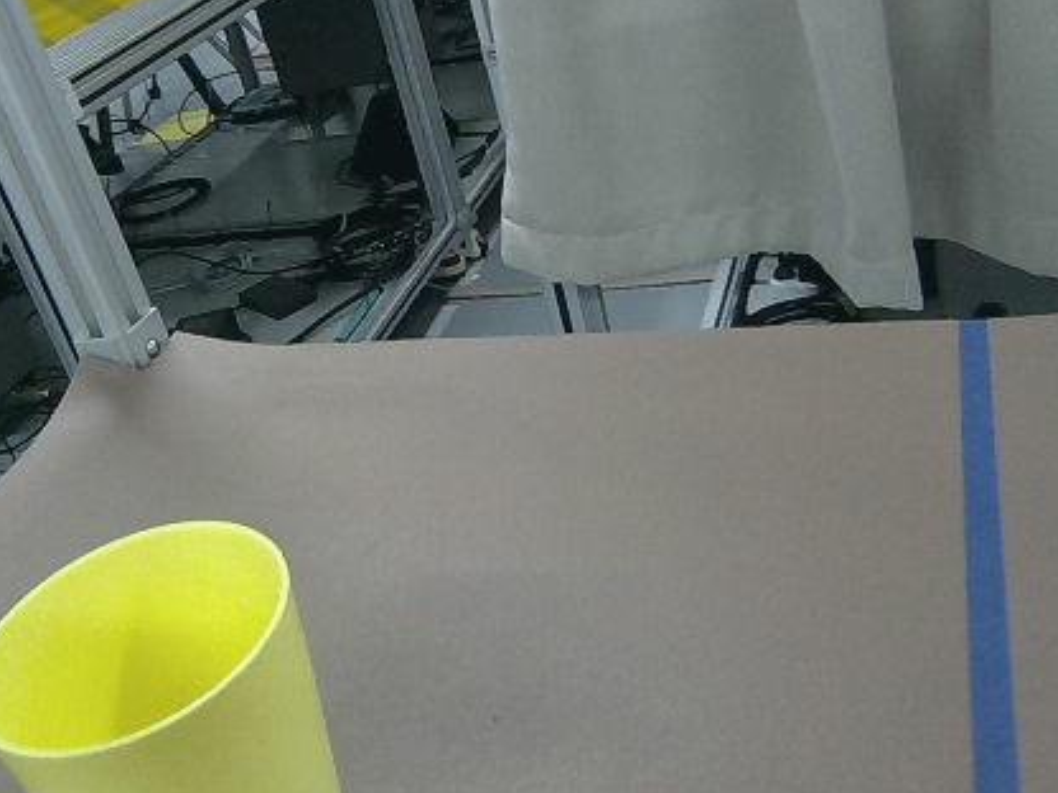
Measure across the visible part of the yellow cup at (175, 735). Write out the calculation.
Real span ≈ 7.0 cm
Opposite edges: (15, 775), (319, 700)
Apparent span = sqrt((319 - 15)^2 + (775 - 700)^2) = 313 px
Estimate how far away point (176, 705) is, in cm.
32.4
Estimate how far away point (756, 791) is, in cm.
29.8
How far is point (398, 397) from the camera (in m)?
0.52
